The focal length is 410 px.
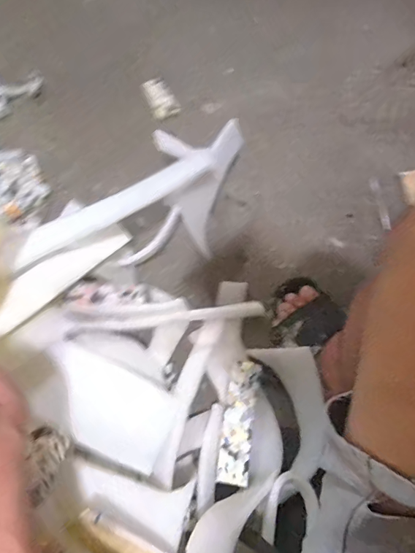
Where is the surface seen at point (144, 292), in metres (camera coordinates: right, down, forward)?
(-0.097, 0.025, 0.635)

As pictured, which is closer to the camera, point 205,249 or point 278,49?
point 205,249

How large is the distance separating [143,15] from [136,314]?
0.720 m

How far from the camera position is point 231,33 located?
896 millimetres

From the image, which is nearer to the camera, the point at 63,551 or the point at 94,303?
the point at 63,551

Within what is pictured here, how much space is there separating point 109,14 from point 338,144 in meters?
0.596

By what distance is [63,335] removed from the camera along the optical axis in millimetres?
580

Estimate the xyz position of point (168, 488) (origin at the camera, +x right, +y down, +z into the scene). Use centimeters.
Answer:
(-5.0, 27.0, 52.4)

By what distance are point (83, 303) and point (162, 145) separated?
26.5cm

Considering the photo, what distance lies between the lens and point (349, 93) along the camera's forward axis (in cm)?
81.3

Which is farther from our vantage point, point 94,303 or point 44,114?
point 44,114

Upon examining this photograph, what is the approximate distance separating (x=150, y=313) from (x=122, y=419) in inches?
5.95

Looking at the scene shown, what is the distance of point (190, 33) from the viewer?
924 mm

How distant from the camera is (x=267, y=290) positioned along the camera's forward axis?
2.385 ft

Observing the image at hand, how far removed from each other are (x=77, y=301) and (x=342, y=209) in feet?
1.607

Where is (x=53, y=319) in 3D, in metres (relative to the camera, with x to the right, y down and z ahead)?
(-0.216, 0.061, 0.579)

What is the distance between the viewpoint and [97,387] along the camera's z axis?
571 mm

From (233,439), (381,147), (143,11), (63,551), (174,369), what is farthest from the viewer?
(143,11)

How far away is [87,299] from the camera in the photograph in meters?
0.600

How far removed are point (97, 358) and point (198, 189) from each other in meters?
0.304

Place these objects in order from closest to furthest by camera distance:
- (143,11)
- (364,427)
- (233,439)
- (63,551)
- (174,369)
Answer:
(364,427) → (63,551) → (233,439) → (174,369) → (143,11)

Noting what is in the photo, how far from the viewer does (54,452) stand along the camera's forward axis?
0.431 m

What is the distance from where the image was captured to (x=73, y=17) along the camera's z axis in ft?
3.004
